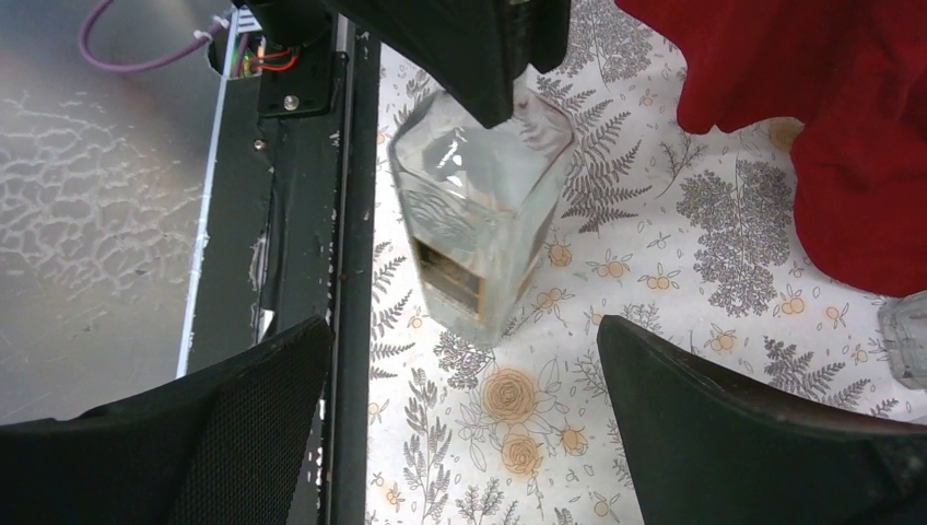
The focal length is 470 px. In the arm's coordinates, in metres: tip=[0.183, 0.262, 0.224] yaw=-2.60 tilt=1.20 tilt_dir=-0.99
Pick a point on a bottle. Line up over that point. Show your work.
Bottle: pixel (481, 177)
Where the gripper would land: (502, 383)
Error right in the image: about 0.004 m
Error up in the image: about 0.062 m
Image right, in the arm's axes = (cos(yaw), sin(yaw)) = (cos(-2.60), sin(-2.60)) = (-0.857, -0.516)
Image up, in the arm's axes = (-sin(yaw), cos(yaw)) = (0.516, -0.857)
Move = error right * image right + error up * image up = 0.004 * (-0.857, -0.516) + 0.062 * (0.516, -0.857) = (0.029, -0.055) m
Target = tip + move = (0.183, 0.262) + (0.029, -0.055) = (0.212, 0.207) m
Distance to move = sqrt(0.029^2 + (-0.055)^2) = 0.062 m
Lined up to begin with (within 0.02 m)? 0.062 >= 0.02, so no
